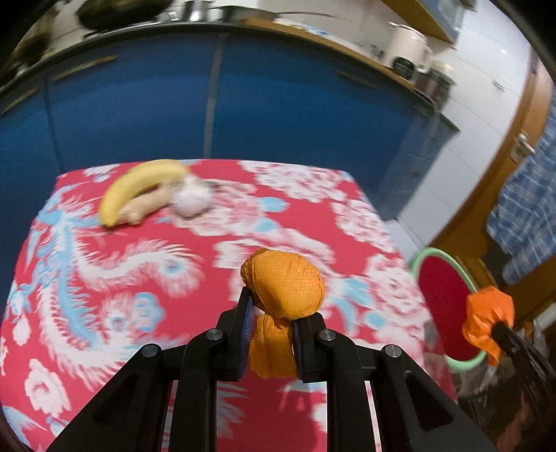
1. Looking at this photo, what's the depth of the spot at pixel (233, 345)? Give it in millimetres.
I'd say 74 mm.
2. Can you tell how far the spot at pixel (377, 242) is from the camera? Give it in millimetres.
Its depth is about 289 mm.
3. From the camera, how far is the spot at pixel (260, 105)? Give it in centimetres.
It's roughly 42.8 cm from the lens.
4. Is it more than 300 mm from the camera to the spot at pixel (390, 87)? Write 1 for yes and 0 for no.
1
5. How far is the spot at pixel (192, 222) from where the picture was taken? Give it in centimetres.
23.9 cm from the camera.
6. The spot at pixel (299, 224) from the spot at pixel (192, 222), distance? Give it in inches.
5.3 in
